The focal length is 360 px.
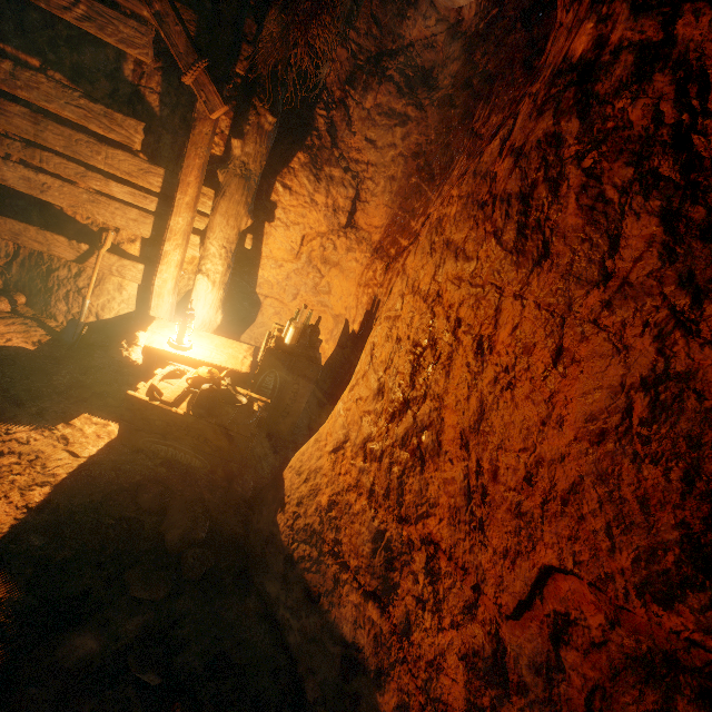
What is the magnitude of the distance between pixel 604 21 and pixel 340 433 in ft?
7.86

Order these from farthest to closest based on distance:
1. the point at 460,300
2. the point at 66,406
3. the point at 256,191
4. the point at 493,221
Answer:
the point at 256,191 > the point at 66,406 > the point at 460,300 > the point at 493,221

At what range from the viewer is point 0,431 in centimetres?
271

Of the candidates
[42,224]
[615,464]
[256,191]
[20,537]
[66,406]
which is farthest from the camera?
[42,224]

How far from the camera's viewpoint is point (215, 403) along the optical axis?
10.0ft

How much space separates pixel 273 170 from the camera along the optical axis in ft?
12.9

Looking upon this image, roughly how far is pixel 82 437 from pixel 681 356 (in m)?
3.69

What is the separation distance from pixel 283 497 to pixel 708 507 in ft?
8.08

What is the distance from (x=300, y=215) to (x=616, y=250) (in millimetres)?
3653

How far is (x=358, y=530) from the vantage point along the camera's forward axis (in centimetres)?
216

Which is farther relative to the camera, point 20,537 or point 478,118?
point 478,118

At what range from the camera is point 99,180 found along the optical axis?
3.46 m

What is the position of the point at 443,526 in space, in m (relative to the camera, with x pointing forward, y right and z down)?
(1.73, 0.42, 0.83)

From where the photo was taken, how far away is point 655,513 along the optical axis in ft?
2.90

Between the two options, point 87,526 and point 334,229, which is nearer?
point 87,526

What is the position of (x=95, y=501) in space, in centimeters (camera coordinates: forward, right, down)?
(249, -183, 102)

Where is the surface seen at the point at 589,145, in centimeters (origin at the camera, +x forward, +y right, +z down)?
(118, 77, -70)

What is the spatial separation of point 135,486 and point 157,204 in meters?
2.73

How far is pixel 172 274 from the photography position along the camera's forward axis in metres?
3.81

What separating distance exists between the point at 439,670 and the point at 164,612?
68.0 inches

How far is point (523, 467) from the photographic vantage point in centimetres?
129

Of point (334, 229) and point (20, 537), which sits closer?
point (20, 537)

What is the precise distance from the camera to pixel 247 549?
8.94 ft
